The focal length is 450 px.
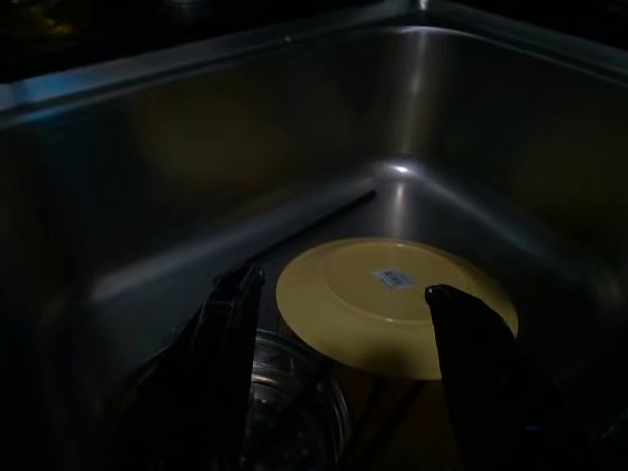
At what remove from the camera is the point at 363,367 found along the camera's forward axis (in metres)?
0.328

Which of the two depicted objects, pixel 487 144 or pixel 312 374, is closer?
pixel 312 374

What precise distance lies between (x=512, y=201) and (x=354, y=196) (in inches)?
6.69

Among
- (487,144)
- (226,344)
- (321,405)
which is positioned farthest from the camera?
(487,144)

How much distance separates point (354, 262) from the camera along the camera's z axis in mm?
414

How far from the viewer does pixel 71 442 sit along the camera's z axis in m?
0.297

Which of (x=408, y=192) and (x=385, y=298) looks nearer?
(x=385, y=298)

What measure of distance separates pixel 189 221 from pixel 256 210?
0.074 m

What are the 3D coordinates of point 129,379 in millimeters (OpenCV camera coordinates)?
(-142, 111, 346)

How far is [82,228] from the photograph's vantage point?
366mm

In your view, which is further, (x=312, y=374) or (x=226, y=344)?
(x=312, y=374)

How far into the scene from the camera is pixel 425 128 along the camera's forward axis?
0.500 metres

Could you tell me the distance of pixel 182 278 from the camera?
0.427 meters

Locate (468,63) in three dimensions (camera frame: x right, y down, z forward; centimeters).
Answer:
(15.6, -17.3, 44.6)

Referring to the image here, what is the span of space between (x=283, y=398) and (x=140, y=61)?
282 mm

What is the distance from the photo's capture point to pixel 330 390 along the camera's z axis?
0.333 metres

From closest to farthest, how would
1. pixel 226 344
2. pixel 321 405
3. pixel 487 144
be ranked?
pixel 226 344, pixel 321 405, pixel 487 144

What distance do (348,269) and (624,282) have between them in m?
0.248

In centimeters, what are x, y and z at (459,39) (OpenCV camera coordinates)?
(14.5, -19.6, 44.2)

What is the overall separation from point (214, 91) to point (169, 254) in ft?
0.522

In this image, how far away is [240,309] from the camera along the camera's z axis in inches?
3.44

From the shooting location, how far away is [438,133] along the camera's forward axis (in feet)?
1.636
